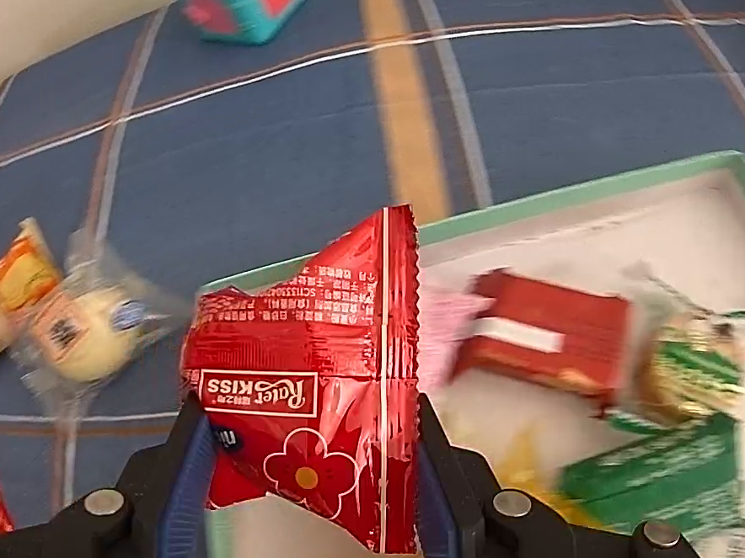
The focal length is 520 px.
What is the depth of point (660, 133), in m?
0.24
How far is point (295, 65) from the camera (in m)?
0.34
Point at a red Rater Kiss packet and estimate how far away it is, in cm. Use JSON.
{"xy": [321, 374], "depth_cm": 10.4}
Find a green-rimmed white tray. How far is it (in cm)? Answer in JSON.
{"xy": [699, 226], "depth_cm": 20.7}
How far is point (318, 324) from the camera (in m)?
0.11
